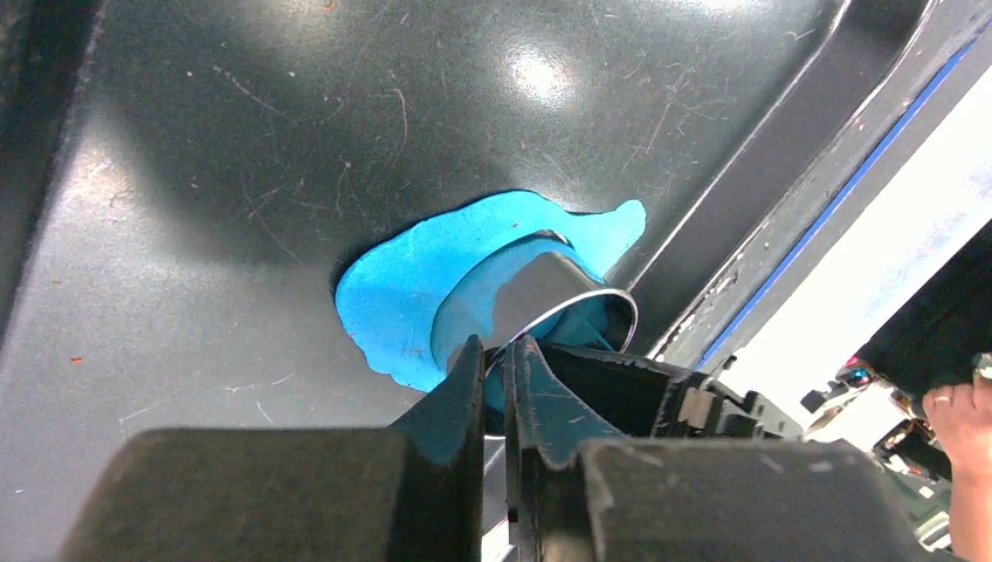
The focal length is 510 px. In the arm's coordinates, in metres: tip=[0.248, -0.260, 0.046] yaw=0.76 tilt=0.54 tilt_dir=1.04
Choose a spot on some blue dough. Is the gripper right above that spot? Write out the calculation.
Blue dough: pixel (394, 287)
Where the gripper would land: (482, 317)
Error right in the image ≈ -0.021 m
Error up in the image ≈ 0.009 m
Image right, in the arm's axes = (cos(yaw), sin(yaw)) = (cos(0.76), sin(0.76)) = (0.725, 0.689)
Image up, in the arm's axes = (-sin(yaw), cos(yaw)) = (-0.689, 0.725)
Move = error right × image right + error up × image up = -0.021 × (0.725, 0.689) + 0.009 × (-0.689, 0.725) = (-0.021, -0.008) m
Target = tip + move = (0.248, -0.260) + (-0.021, -0.008) = (0.227, -0.268) m
Length of the move = √((-0.021)² + (-0.008)²) = 0.022 m
Lined up (within 0.02 m)? 0.022 ≥ 0.02, so no
